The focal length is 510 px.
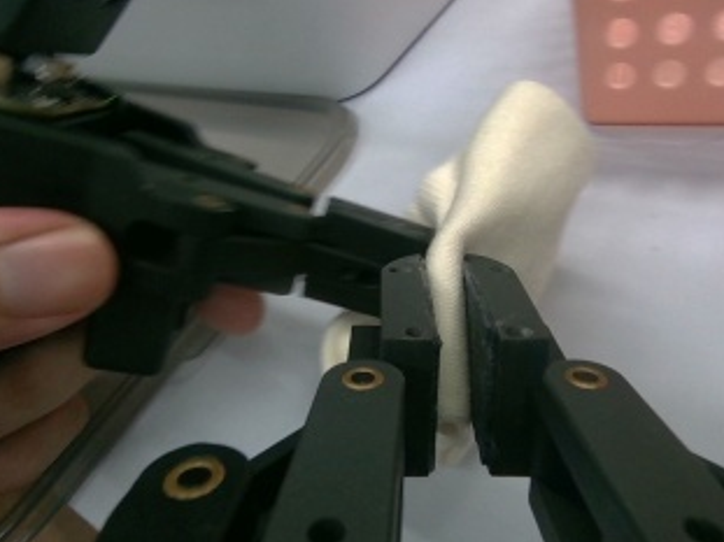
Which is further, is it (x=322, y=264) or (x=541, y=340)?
(x=322, y=264)

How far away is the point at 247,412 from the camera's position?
0.526 ft

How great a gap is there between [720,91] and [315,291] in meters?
0.144

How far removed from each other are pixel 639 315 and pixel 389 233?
74mm

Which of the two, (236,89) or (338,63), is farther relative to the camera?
(236,89)

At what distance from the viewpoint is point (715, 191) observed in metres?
0.149

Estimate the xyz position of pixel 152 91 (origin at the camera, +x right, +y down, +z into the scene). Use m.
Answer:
(-0.135, -0.116, 0.338)

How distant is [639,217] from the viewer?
0.502ft

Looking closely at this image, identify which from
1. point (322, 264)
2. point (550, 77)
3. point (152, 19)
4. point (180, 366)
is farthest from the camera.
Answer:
point (152, 19)

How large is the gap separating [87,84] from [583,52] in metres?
0.148

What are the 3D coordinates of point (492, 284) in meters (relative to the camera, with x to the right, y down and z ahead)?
(0.022, 0.002, 0.085)

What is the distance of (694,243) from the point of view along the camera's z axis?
14.1 centimetres

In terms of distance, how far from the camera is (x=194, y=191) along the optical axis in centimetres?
10.4

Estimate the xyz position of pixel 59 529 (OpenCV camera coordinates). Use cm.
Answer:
(-9.0, 7.7, 15.7)

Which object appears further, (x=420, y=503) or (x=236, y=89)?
(x=236, y=89)

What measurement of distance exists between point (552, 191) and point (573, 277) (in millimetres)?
57

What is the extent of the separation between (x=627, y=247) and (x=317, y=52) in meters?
0.163

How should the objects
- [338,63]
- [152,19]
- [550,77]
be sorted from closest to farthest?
[550,77] → [338,63] → [152,19]

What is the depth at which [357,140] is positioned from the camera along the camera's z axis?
0.233m

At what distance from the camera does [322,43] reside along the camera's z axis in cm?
23.1

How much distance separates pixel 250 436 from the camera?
0.505ft

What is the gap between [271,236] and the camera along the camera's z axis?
11.1 cm

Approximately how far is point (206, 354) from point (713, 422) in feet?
0.504
